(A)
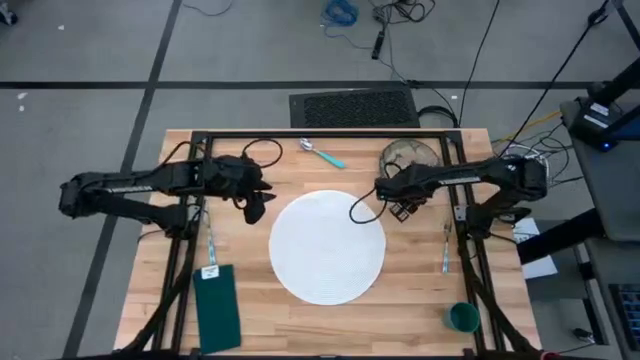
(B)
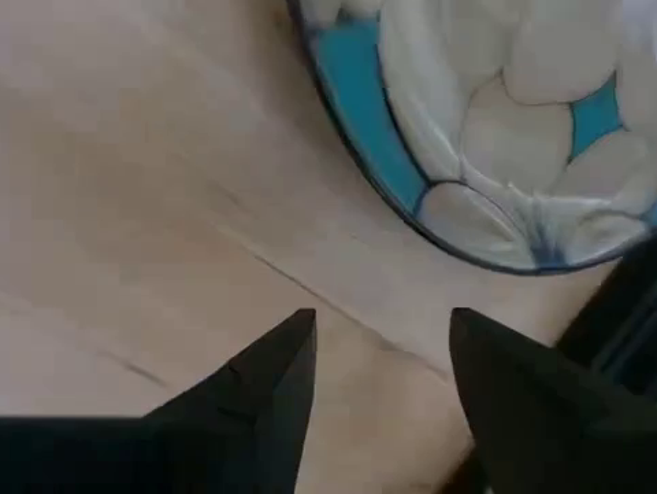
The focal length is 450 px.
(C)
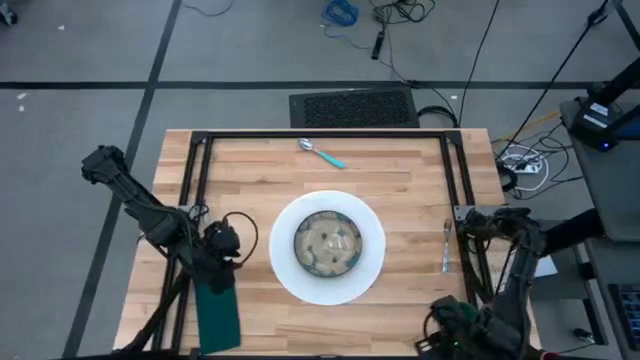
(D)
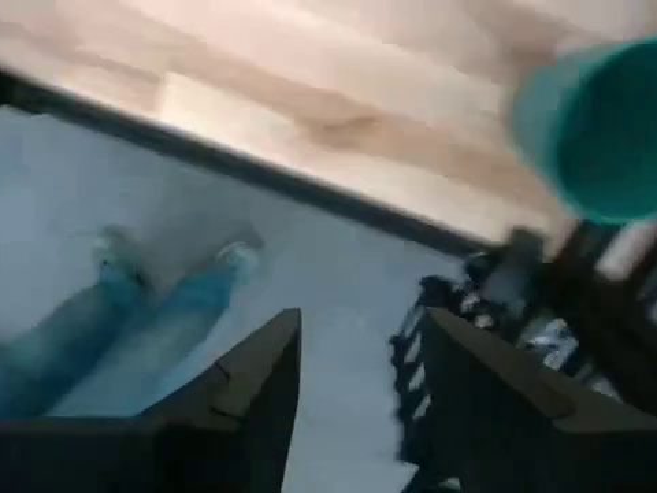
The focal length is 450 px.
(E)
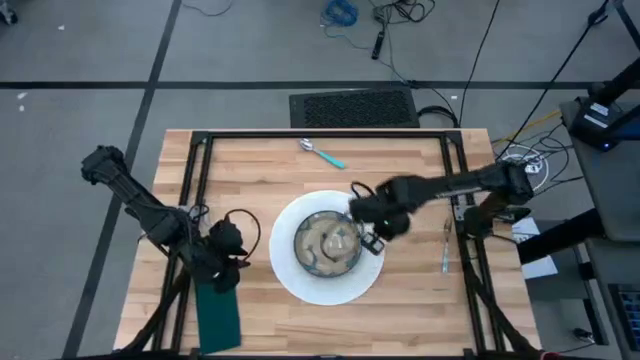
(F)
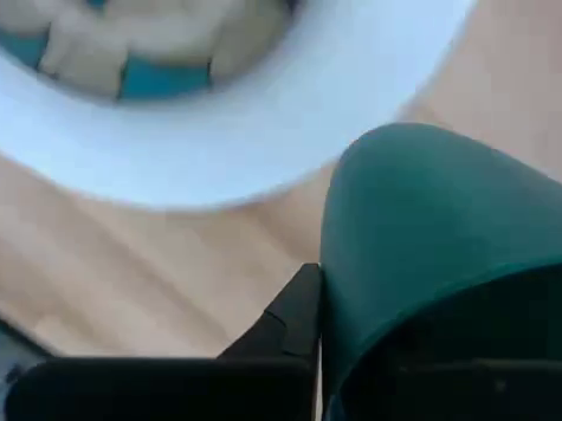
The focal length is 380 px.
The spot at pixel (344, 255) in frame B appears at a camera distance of 5.9 in.
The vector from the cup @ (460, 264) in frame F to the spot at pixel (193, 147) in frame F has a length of 8.3 in.
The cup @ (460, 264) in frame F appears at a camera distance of 2.5 in.
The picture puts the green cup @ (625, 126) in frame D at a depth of 10.8 in.
